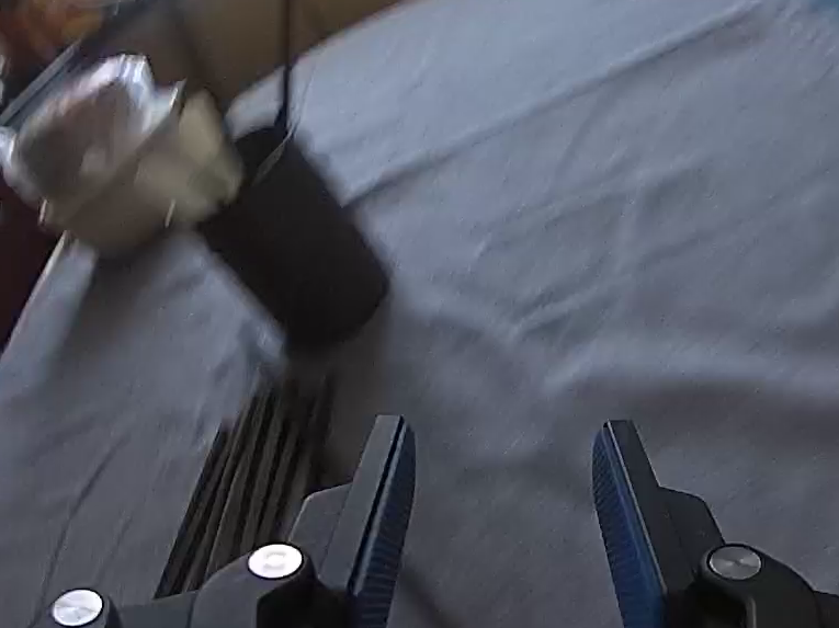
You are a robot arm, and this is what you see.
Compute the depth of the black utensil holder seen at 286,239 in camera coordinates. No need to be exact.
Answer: 31 centimetres
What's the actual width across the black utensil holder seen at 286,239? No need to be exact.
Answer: 6 centimetres
